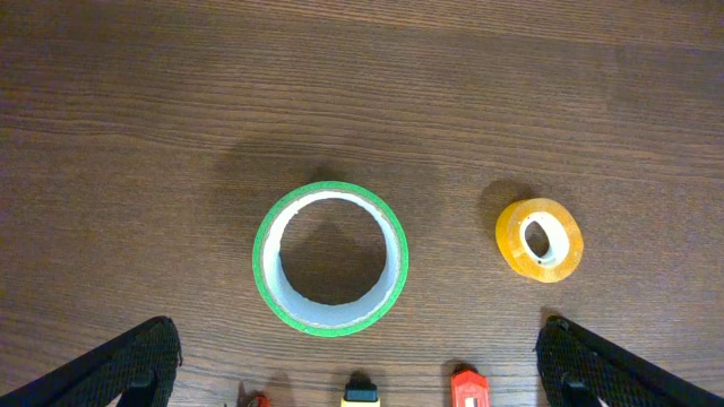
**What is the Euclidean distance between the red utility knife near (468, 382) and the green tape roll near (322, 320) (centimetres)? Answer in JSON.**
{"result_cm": 11.5}

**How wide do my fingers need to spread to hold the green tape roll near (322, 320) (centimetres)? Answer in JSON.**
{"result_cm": 8.8}

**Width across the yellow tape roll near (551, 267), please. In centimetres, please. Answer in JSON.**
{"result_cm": 5.3}

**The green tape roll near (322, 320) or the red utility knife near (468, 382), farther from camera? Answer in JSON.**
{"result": "red utility knife"}

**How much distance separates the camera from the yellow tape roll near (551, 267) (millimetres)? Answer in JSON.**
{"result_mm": 250}

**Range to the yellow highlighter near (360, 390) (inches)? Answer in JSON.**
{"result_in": 9.7}

